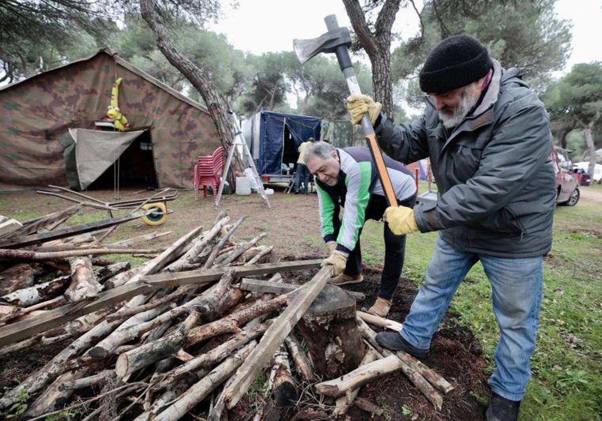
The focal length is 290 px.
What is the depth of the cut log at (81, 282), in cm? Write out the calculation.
Opposite edges: (83, 256), (83, 300)
Actual size ≈ 32.7 cm
Size in pixels = 300 − 256 = 44 px
Distance from the camera = focal length × actual size / size in pixels = 290 × 32.7 / 44 = 215.5 cm
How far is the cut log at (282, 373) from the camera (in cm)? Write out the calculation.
Opposite edges: (275, 351), (290, 404)
Actual size ≈ 31.1 cm
Size in pixels = √((290 − 275)² + (404 − 351)²) = 55 px
Distance from the camera = focal length × actual size / size in pixels = 290 × 31.1 / 55 = 164.0 cm
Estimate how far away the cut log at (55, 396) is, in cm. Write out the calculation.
Opposite edges: (33, 417), (81, 369)
Actual size ≈ 37.6 cm
Size in pixels = √((81 − 33)² + (417 − 369)²) = 68 px
Distance from the camera = focal length × actual size / size in pixels = 290 × 37.6 / 68 = 160.4 cm
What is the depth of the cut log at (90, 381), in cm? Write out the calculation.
Opposite edges: (59, 389), (114, 373)
Actual size ≈ 32.4 cm
Size in pixels = √((114 − 59)² + (389 − 373)²) = 57 px
Distance from the camera = focal length × actual size / size in pixels = 290 × 32.4 / 57 = 164.8 cm
